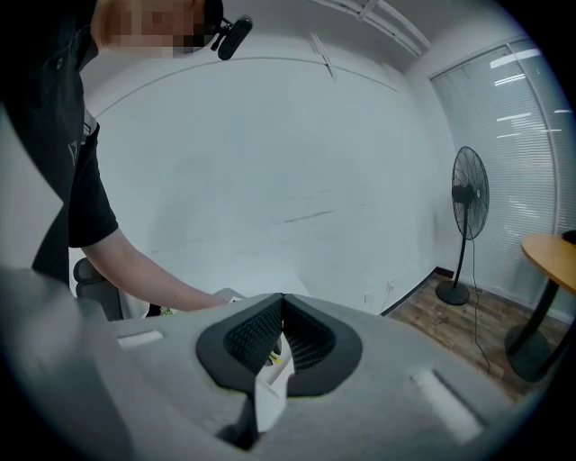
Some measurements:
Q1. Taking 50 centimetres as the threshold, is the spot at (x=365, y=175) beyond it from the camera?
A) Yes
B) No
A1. A)

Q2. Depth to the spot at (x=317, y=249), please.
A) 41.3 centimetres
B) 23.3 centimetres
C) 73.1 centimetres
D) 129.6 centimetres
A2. C)

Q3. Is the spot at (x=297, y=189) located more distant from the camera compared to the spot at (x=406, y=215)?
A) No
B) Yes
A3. A)

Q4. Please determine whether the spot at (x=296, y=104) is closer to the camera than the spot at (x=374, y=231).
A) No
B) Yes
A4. B)

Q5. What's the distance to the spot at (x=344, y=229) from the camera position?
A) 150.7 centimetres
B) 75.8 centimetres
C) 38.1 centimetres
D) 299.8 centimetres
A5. B)

